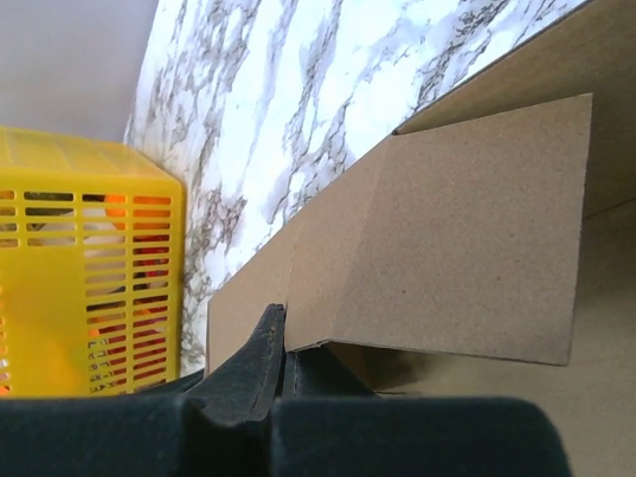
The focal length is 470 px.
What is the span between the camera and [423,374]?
23.2cm

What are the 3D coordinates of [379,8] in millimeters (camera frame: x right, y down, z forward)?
(33, -123, 254)

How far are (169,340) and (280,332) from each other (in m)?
0.495

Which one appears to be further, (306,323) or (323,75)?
(323,75)

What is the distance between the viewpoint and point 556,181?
0.263 feet

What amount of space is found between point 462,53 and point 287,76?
6.10 inches

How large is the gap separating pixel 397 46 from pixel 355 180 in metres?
0.157

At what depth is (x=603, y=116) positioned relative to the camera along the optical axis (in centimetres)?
9.9

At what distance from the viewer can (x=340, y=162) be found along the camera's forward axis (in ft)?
0.948

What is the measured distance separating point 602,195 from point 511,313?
0.096m

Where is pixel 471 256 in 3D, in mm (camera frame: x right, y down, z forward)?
(27, 3, 82)

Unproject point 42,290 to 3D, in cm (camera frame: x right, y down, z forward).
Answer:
(-27.4, 5.2, 45.2)

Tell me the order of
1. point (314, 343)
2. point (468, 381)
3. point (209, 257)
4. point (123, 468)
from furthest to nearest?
point (209, 257) → point (468, 381) → point (314, 343) → point (123, 468)

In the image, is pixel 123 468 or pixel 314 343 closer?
pixel 123 468

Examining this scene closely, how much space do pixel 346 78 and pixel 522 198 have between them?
0.715ft

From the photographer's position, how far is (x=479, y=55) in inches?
8.03

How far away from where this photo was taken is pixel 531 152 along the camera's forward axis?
85 mm

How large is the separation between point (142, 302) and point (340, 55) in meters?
0.377

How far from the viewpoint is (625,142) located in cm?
11.2

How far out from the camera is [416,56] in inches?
9.20

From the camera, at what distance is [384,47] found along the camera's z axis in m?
0.252

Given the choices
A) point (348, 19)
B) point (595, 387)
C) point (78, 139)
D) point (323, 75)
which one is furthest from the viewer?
point (78, 139)

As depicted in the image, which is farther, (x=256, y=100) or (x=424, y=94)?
(x=256, y=100)
